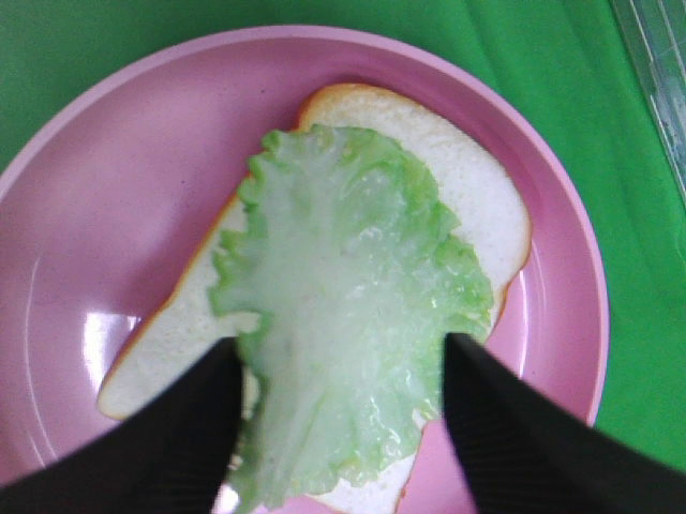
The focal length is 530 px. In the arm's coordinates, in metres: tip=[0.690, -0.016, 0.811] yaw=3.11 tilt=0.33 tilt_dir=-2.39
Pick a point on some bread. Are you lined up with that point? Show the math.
Bread: at (475, 186)
Where the gripper would land: (317, 335)
Offset right in the picture: about 0.059 m
Offset up in the picture: about 0.040 m
Picture right, in the arm's axes = (cos(yaw), sin(yaw)) = (cos(3.11), sin(3.11)) = (-1.000, 0.032)
Picture up, in the arm's axes = (-sin(yaw), cos(yaw)) = (-0.032, -1.000)
Move = offset right * picture right + offset up * picture up = 0.059 * (-1.000, 0.032) + 0.040 * (-0.032, -1.000) = (-0.060, -0.038) m
New position = tip + move = (0.690, -0.016) + (-0.060, -0.038) = (0.630, -0.054) m
Length of the move = sqrt((-0.060)^2 + (-0.038)^2) = 0.071 m
Lined up (within 0.02 m)? 0.071 >= 0.02, so no
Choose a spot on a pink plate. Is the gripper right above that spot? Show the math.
Pink plate: at (110, 197)
Where the gripper would land: (317, 335)
Offset right in the picture: about -0.057 m
Offset up in the picture: about 0.035 m
Picture right, in the arm's axes = (cos(yaw), sin(yaw)) = (cos(3.11), sin(3.11)) = (-1.000, 0.032)
Picture up, in the arm's axes = (-sin(yaw), cos(yaw)) = (-0.032, -1.000)
Move = offset right * picture right + offset up * picture up = -0.057 * (-1.000, 0.032) + 0.035 * (-0.032, -1.000) = (0.056, -0.037) m
New position = tip + move = (0.690, -0.016) + (0.056, -0.037) = (0.746, -0.053) m
Length of the move = sqrt(0.056^2 + (-0.037)^2) = 0.067 m
Lined up (within 0.02 m)? 0.067 >= 0.02, so no
